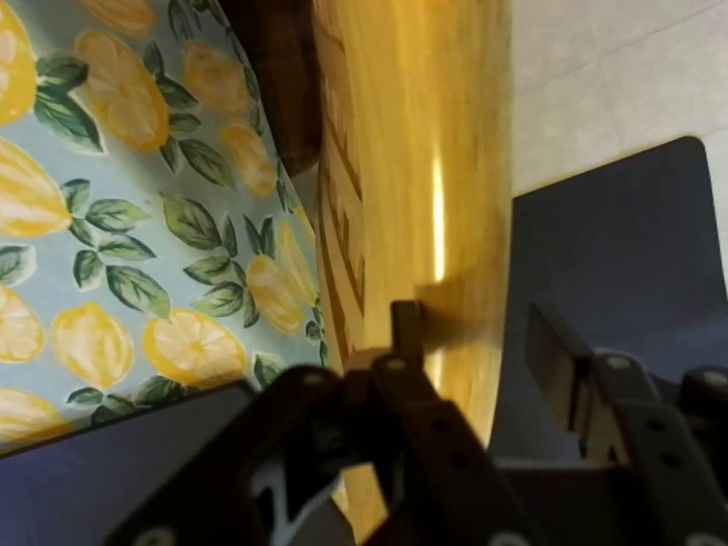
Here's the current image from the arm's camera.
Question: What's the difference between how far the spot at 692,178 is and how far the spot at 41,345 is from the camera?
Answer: 667 millimetres

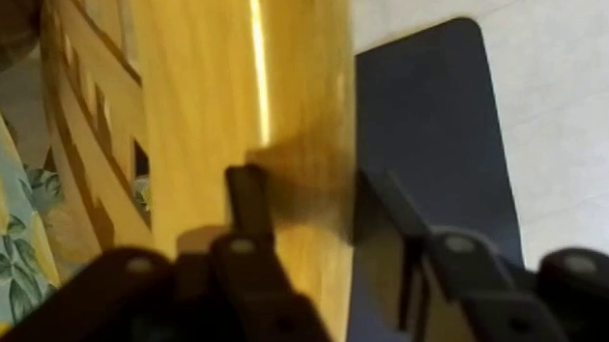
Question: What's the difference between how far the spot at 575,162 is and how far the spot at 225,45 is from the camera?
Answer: 1274 millimetres

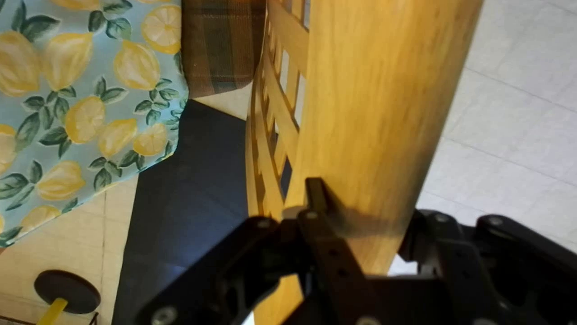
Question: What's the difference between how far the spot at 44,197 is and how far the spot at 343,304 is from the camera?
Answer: 436 millimetres

